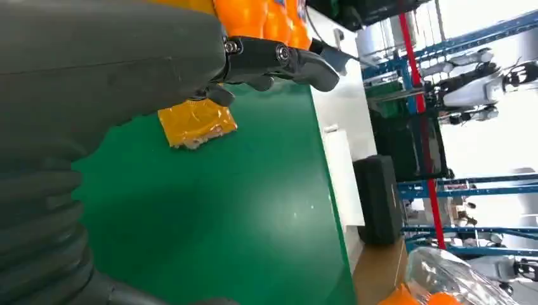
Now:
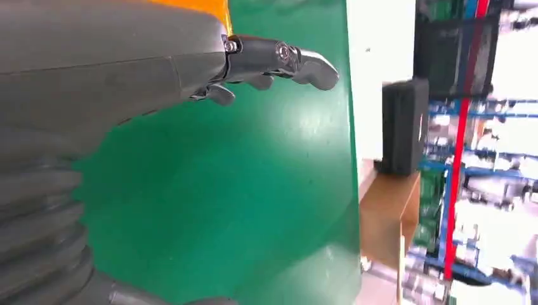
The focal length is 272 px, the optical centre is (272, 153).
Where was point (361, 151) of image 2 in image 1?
[344, 218]
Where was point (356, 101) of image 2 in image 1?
[331, 171]
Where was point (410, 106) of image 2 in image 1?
[379, 176]
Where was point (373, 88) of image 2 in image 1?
[345, 159]
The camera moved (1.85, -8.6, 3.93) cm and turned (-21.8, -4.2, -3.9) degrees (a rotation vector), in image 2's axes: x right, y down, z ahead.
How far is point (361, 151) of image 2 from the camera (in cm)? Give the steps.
Match in image 1: (344, 218)
Lens distortion: small
Corrected for the turn = (344, 218) rotated by (21.8, 4.2, 3.9) degrees = (363, 119)
Parallax in y = 119 - 151 = -32 px
Pixels from centre = 119 - 153 = -34 px
Depth = (focal length × move down - pixels from centre × move ahead) / parallax = (272 × (-8.6) - (-34) × 3.93) / (-32) = (-2339.2 - (-133.62)) / (-32) = -2205.58 / (-32) = 68.9 cm
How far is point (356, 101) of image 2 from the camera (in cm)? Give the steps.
Match in image 1: (331, 171)
Lens distortion: small
Corrected for the turn = (331, 171) rotated by (21.8, 4.2, 3.9) degrees = (358, 69)
Parallax in y = 69 - 101 = -32 px
Pixels from centre = 69 - 153 = -84 px
Depth = (focal length × move down - pixels from centre × move ahead) / parallax = (272 × (-8.6) - (-84) × 3.93) / (-32) = (-2339.2 - (-330.12)) / (-32) = -2009.08 / (-32) = 62.8 cm
